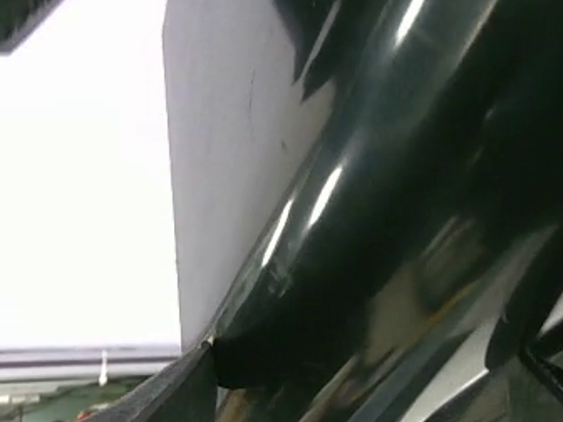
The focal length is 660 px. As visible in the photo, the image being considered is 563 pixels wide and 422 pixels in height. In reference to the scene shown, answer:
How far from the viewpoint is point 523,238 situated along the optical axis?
0.09 m

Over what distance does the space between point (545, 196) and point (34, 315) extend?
743mm

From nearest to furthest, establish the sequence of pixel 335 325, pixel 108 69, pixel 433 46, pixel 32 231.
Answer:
pixel 433 46, pixel 335 325, pixel 108 69, pixel 32 231

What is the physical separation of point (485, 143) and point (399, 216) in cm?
1.8

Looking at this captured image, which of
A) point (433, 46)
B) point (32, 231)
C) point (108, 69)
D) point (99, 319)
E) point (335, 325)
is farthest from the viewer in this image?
point (99, 319)

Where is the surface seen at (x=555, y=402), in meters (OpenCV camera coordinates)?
(0.046, 0.032, 0.103)

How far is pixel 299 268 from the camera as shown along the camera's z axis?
110mm

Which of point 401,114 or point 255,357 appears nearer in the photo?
point 401,114

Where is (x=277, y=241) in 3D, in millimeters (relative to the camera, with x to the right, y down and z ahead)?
(0, 5, 112)

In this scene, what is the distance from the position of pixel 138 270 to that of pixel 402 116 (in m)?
0.67

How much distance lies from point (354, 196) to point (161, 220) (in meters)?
0.59

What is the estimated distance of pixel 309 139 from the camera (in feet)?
0.34

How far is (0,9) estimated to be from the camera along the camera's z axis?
0.19m

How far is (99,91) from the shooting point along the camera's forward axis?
553 millimetres

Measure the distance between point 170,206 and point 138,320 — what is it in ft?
0.65

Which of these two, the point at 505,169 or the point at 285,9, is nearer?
the point at 505,169

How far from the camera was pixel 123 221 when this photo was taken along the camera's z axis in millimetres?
667

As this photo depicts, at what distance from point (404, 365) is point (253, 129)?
55 millimetres

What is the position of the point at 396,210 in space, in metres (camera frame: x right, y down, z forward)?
(0.017, 0.000, 0.094)

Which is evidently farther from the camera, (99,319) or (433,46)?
(99,319)

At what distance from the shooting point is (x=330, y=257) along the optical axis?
0.343 feet

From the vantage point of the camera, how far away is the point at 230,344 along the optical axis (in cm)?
13.2

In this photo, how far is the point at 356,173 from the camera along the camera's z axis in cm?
9.5
